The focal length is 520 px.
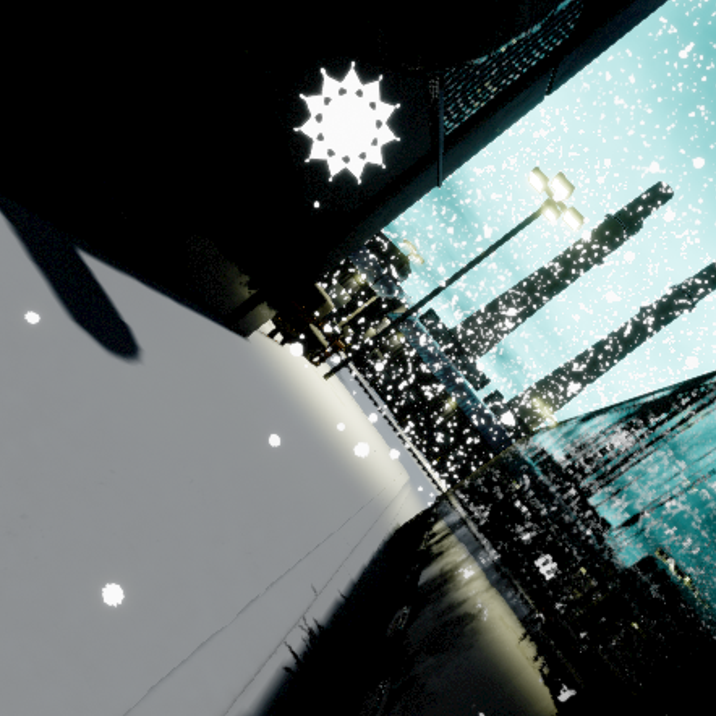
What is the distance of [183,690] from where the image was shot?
246cm

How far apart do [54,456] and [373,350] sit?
56.2m

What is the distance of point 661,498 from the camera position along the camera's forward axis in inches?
83.5

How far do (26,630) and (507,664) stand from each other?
1896 mm

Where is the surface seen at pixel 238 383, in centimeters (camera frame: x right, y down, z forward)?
(-181, 40, 772)

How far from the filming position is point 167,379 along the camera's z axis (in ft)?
17.2

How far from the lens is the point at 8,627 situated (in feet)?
6.36

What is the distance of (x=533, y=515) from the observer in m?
3.42

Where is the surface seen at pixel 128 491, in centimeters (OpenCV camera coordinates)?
(-152, 89, 329)

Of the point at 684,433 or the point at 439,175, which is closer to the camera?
the point at 684,433

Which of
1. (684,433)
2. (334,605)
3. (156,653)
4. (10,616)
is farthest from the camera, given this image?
(334,605)

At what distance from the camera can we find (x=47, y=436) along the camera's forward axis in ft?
9.82

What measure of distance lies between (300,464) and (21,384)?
4873mm

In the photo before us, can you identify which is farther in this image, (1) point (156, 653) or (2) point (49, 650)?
(1) point (156, 653)

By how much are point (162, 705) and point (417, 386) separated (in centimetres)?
5573

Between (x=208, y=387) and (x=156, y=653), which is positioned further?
(x=208, y=387)

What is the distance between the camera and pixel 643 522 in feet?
6.54

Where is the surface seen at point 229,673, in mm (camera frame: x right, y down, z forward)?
(-758, 1850, 2854)

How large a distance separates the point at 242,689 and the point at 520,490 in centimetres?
308

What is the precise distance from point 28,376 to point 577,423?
21.2 feet

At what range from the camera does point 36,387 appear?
3210 mm

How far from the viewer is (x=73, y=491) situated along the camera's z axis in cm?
284

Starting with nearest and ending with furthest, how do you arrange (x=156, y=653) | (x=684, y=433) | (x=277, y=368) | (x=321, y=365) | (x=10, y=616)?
(x=10, y=616), (x=156, y=653), (x=684, y=433), (x=277, y=368), (x=321, y=365)
